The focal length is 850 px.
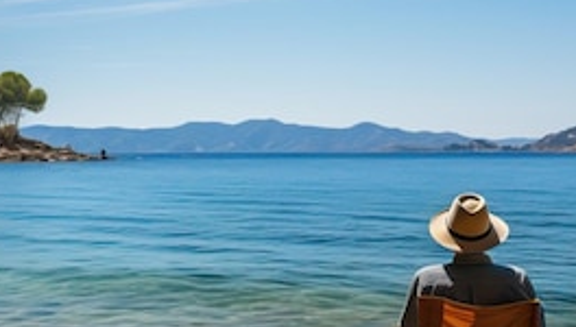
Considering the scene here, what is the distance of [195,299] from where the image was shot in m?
12.3

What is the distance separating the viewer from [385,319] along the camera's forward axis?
10780 millimetres

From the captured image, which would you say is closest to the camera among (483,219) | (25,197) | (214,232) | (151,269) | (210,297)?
(483,219)

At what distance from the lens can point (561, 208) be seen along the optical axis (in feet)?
113

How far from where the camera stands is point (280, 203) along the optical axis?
126 feet

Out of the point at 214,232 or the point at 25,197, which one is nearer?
the point at 214,232

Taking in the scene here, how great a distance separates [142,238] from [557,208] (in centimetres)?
1909

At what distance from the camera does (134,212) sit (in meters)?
32.7

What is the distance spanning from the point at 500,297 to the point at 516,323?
35cm

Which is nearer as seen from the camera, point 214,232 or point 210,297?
point 210,297

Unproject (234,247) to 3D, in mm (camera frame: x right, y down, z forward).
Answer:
(-1250, 1952, 19774)

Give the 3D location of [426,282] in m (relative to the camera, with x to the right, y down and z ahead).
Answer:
(0.81, 0.70, 5.04)

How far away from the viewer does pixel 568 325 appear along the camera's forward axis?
34.4 feet

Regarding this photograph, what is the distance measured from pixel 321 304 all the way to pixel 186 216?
745 inches

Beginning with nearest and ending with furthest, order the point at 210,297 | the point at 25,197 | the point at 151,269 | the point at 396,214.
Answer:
the point at 210,297, the point at 151,269, the point at 396,214, the point at 25,197

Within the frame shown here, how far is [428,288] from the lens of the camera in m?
5.01

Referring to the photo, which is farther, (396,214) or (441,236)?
(396,214)

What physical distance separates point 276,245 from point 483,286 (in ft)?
50.6

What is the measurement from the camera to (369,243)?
69.2ft

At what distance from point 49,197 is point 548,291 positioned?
1271 inches

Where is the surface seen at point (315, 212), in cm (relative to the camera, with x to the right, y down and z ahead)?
(103, 186, 3239)

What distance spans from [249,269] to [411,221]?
13887mm

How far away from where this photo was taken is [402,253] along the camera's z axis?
61.1 ft
